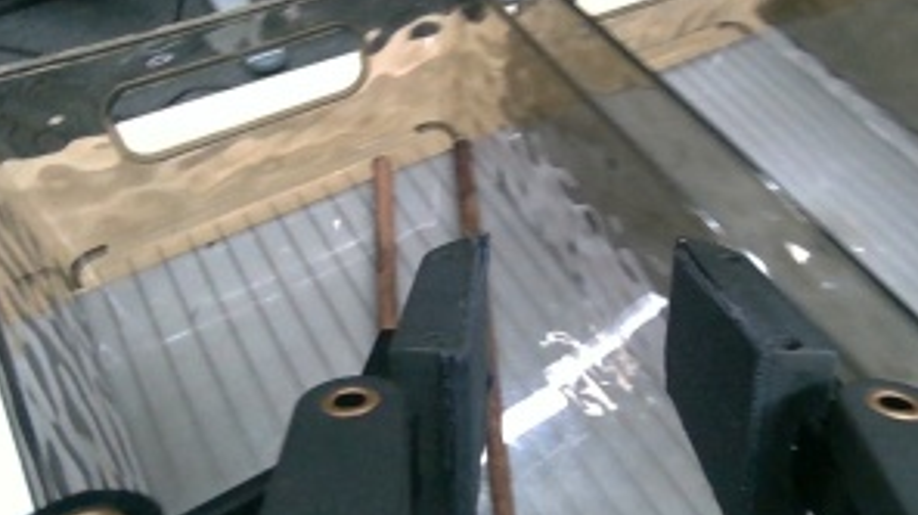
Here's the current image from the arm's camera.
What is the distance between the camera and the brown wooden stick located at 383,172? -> Around 10.1 inches.
